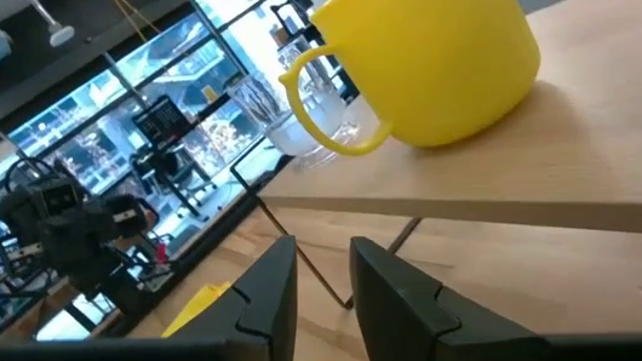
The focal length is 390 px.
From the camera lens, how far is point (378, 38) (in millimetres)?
169

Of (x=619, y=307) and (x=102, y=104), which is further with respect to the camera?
(x=102, y=104)

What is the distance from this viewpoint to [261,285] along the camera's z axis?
0.241ft

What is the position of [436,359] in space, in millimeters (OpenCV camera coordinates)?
(18, 28, 62)

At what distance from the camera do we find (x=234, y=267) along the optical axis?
0.637m

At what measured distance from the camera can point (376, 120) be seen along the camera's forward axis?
1.013 feet

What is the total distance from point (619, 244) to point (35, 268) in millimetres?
613

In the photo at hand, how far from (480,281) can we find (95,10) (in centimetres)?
513.0

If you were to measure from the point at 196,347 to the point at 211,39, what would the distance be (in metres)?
5.125

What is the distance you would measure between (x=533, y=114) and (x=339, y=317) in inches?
10.79

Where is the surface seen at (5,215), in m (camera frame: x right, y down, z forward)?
(-0.447, 0.049, 0.523)

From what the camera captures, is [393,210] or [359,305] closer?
[359,305]

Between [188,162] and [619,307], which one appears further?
[188,162]

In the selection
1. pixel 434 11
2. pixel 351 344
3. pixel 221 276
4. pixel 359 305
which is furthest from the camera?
pixel 221 276

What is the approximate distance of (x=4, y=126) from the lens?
393.7cm

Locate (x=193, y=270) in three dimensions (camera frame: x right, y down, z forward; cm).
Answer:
(-24.5, 17.3, 73.5)

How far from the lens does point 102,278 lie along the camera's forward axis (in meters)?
0.650

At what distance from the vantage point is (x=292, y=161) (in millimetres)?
348

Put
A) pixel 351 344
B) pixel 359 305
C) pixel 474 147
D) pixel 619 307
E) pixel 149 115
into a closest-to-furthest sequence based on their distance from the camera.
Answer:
pixel 359 305
pixel 474 147
pixel 619 307
pixel 351 344
pixel 149 115

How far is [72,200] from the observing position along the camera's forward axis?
0.544 meters

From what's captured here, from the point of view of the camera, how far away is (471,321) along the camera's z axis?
6.5cm

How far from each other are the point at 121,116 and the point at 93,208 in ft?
14.491

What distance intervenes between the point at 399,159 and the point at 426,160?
2.4cm
